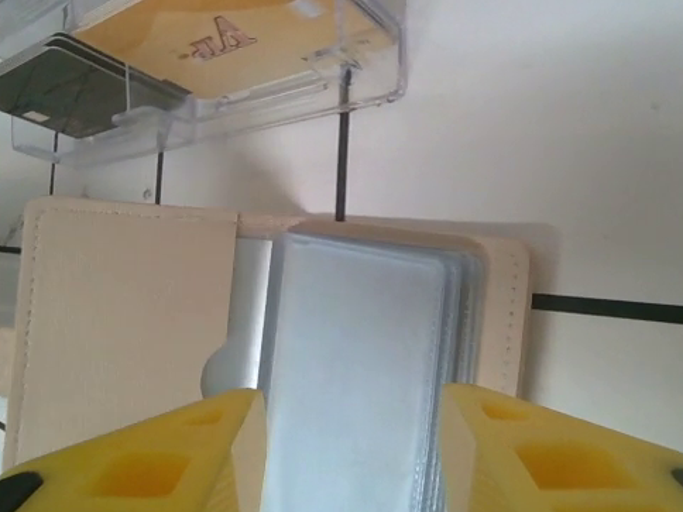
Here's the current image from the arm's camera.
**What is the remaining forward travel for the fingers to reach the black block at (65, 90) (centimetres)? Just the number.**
15.2

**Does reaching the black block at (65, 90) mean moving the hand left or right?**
left

